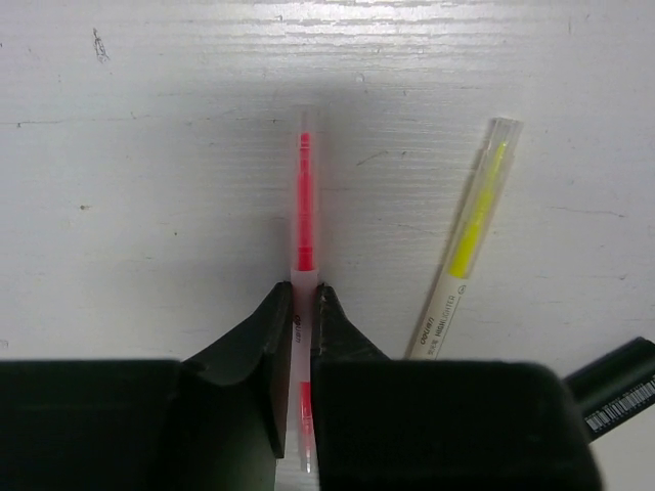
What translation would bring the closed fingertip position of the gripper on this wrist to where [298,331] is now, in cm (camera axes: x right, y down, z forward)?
(-0.3, 1.5, 0.5)

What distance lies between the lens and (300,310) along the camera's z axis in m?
0.150

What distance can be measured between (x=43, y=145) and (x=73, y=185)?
0.015m

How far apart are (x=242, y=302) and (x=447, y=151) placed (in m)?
0.092

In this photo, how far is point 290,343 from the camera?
0.144 m

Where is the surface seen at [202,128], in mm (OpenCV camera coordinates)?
(-38, -39, 130)

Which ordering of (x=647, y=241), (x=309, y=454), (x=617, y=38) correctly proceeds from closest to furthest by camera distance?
1. (x=617, y=38)
2. (x=647, y=241)
3. (x=309, y=454)

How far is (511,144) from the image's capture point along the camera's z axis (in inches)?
5.10

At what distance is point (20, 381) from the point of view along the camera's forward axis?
3.3 centimetres

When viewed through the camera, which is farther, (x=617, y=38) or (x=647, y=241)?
(x=647, y=241)

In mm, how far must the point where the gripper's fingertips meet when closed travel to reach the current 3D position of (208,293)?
37

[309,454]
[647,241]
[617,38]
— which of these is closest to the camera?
[617,38]

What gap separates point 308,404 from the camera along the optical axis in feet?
0.559

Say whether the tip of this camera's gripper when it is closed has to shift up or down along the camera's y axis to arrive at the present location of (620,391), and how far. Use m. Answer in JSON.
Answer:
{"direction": "down", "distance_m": 0.038}

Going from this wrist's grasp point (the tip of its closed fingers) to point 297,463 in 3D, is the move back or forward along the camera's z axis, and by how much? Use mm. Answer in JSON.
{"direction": "forward", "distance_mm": 38}

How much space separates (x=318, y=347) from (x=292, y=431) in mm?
109

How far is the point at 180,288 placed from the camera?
0.153 meters

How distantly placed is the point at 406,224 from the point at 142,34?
0.338 ft

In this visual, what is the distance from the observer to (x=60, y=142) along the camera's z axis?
132 mm

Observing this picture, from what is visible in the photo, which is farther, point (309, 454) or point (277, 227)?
point (309, 454)

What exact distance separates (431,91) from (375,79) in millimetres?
18

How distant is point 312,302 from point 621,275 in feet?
0.378

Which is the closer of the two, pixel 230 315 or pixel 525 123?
pixel 525 123

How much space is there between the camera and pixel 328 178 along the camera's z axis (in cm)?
13.5

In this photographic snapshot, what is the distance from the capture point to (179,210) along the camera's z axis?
14.1cm

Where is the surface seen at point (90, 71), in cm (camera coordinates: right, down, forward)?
(-7.1, -5.5, 12.3)

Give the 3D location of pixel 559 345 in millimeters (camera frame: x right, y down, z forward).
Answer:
(96, 39, 160)
